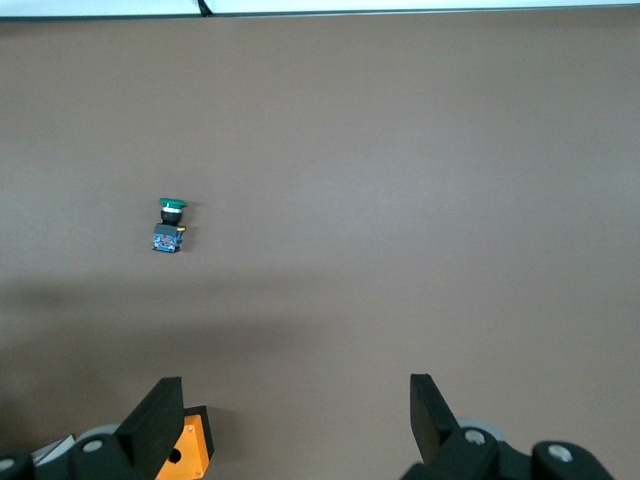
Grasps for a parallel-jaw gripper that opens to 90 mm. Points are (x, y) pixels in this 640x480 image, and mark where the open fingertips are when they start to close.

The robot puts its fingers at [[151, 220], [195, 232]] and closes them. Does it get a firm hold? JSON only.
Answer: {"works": true}

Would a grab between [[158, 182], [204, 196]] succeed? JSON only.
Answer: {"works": false, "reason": "misses"}

